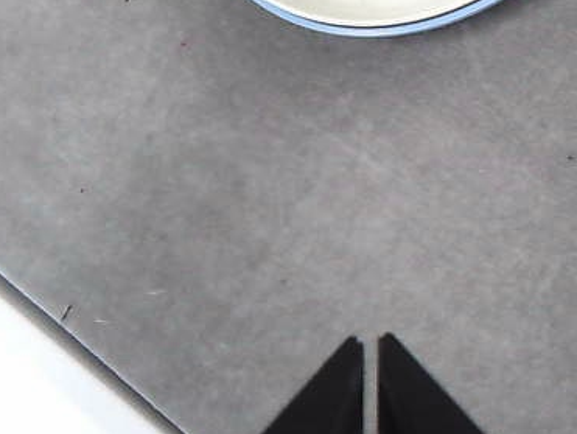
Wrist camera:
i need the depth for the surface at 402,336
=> 0.284 metres
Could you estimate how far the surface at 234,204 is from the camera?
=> 0.324 metres
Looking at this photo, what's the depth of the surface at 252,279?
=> 0.316 metres
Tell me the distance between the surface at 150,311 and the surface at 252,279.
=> 0.055 metres
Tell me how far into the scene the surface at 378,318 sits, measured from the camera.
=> 0.289 metres
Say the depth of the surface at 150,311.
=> 0.337 metres
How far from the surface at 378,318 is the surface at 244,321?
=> 0.062 metres
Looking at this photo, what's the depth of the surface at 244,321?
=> 0.316 metres
